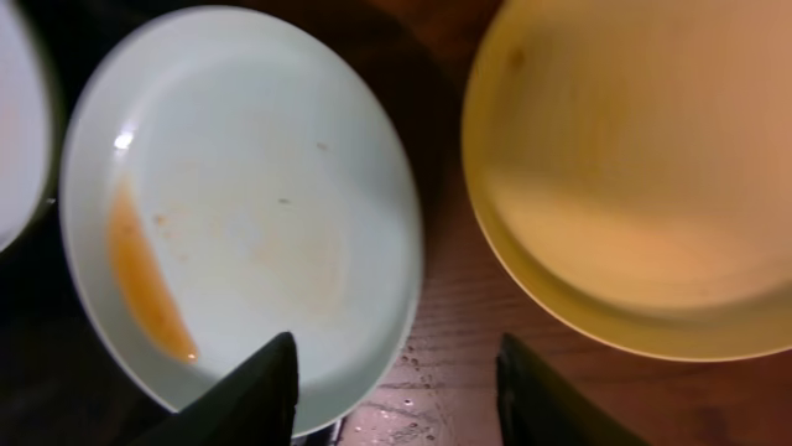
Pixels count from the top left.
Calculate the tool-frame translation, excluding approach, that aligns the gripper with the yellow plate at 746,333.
14.7cm right and 4.0cm down.

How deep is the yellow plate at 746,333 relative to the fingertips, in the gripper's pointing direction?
6.1cm.

